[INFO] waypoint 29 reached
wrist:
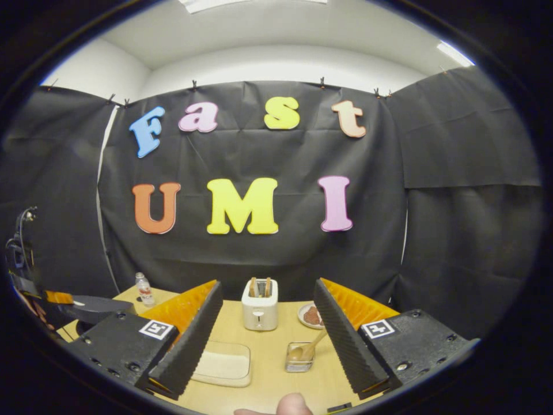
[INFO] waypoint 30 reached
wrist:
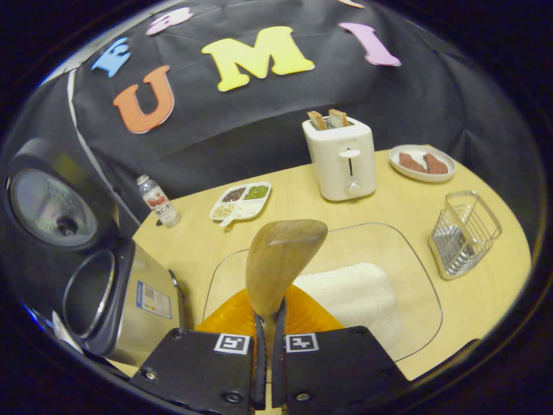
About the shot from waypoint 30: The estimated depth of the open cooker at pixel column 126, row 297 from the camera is 13.7 centimeters.
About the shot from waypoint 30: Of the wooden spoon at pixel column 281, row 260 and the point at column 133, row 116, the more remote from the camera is the point at column 133, row 116.
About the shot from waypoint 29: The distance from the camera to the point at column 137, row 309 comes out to 50.2 centimeters.
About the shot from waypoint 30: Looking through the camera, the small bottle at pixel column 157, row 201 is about 44.1 centimeters away.
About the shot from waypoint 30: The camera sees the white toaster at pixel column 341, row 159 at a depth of 31.5 centimeters.
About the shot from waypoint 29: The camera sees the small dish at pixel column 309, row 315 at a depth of 60.2 centimeters.
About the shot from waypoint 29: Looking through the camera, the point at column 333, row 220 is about 87.4 centimeters away.
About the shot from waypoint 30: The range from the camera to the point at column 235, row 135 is 60.3 centimeters.
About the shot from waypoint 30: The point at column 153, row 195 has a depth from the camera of 42.7 centimeters.
